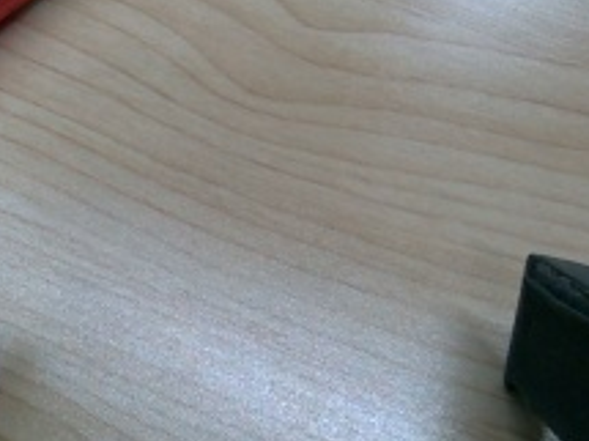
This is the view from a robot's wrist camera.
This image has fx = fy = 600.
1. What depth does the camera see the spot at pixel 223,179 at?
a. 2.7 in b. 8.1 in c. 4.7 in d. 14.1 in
c. 4.7 in
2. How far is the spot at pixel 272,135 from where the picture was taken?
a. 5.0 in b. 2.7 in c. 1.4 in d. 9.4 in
a. 5.0 in
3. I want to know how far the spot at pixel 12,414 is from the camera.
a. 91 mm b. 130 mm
a. 91 mm
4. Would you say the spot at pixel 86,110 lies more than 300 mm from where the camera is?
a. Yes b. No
b. No
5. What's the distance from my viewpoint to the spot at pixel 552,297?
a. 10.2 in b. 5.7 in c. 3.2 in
c. 3.2 in
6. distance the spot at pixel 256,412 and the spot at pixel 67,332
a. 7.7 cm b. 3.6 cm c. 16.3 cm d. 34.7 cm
b. 3.6 cm
